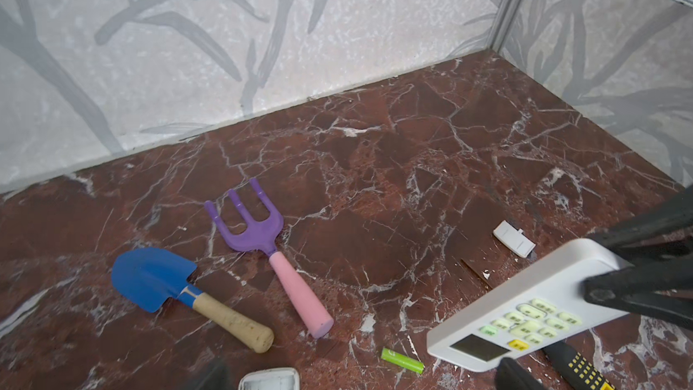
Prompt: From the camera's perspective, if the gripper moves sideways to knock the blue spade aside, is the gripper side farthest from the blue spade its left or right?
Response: right

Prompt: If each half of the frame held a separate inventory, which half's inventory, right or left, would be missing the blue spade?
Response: right

